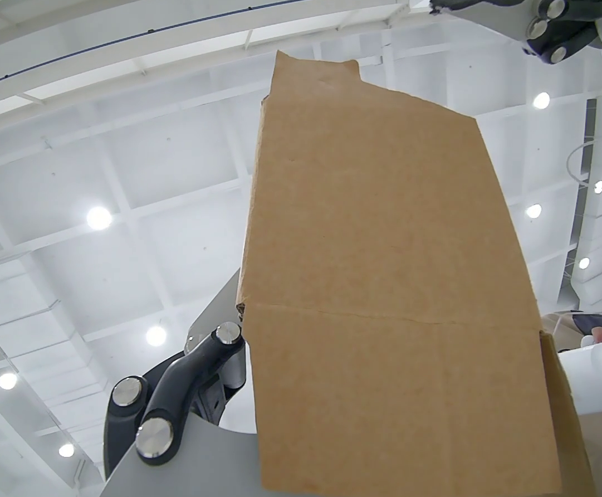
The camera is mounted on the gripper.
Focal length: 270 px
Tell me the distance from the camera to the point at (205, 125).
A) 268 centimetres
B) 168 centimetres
A
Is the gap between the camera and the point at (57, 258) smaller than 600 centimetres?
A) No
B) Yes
B
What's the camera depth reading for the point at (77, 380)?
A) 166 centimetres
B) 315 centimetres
B
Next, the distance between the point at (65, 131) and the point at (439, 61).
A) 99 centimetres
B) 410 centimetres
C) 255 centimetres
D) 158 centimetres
B
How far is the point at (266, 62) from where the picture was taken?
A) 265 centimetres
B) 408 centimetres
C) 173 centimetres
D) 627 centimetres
A
